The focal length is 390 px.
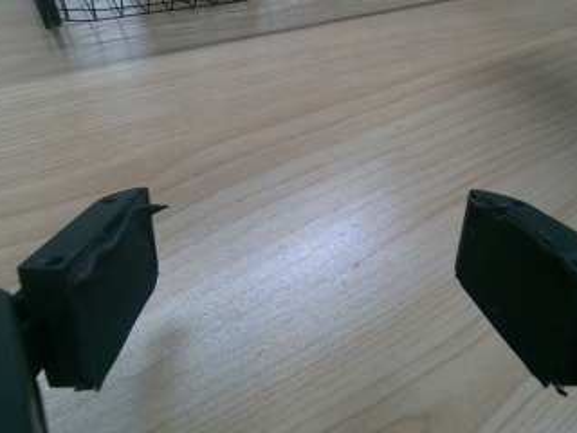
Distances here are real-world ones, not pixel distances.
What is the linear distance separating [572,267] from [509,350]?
0.305ft

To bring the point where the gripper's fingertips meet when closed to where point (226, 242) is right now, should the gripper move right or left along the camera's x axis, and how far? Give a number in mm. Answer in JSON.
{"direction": "left", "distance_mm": 32}

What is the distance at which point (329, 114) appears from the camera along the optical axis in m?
0.196

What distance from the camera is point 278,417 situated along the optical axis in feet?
0.394

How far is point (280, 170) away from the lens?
0.171m

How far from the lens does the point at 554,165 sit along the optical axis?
20.7 centimetres

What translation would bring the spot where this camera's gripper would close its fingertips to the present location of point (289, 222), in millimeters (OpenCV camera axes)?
(-8, 0, 46)

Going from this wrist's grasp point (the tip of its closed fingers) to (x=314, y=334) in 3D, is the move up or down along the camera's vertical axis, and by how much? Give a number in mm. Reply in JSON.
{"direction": "down", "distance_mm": 39}

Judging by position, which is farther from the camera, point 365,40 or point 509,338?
point 365,40

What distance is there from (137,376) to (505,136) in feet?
0.688

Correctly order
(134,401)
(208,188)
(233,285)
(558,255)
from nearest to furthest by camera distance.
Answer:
(558,255)
(134,401)
(233,285)
(208,188)

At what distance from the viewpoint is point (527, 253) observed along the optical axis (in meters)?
0.078

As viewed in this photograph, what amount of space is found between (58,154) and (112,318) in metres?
0.106

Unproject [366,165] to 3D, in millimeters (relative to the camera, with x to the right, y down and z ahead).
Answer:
(36, -24, 182)

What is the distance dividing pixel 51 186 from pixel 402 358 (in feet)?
0.475

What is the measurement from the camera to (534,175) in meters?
0.199

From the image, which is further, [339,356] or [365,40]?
[365,40]

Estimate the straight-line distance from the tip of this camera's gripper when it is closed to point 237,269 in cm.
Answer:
4.5

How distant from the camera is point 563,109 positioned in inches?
9.27

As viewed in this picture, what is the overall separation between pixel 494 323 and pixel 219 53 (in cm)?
18.2

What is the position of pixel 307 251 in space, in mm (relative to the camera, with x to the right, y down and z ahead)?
(7, 14, 153)

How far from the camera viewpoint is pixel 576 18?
11.99 inches

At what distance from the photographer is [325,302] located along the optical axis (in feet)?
0.469

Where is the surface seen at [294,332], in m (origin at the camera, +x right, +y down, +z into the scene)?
(0.002, 0.040, 0.135)

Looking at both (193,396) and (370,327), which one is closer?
(193,396)

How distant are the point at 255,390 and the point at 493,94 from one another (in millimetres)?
211

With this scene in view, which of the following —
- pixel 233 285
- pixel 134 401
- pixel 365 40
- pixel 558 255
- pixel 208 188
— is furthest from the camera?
pixel 365 40
